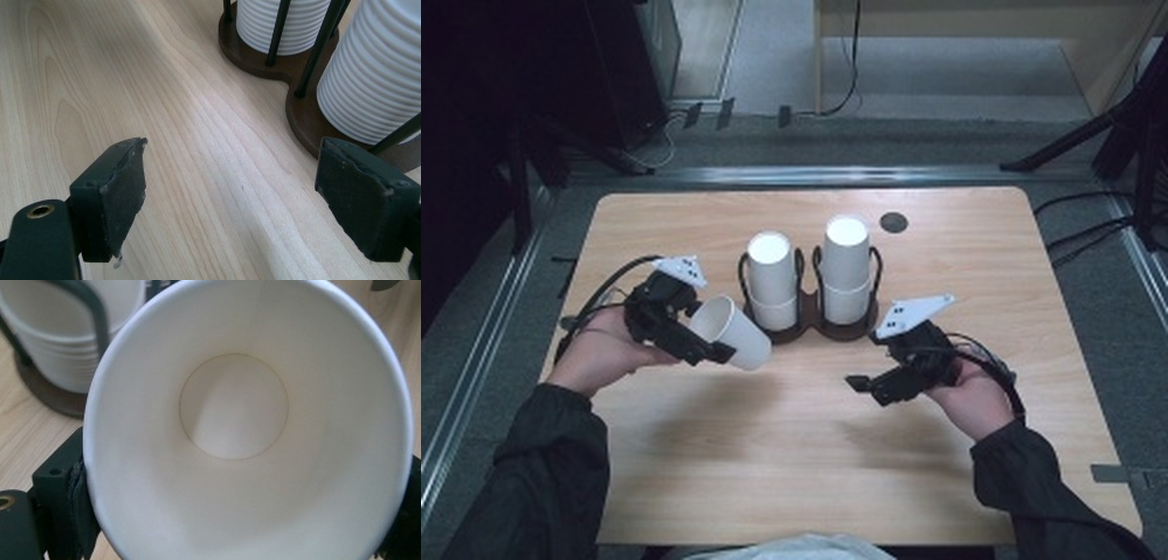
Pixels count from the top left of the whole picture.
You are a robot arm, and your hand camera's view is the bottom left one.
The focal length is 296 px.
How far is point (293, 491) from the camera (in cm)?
9.5
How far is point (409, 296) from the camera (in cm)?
30.0
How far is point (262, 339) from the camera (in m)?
0.095
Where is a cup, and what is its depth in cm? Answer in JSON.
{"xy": [242, 407], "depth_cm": 12.9}
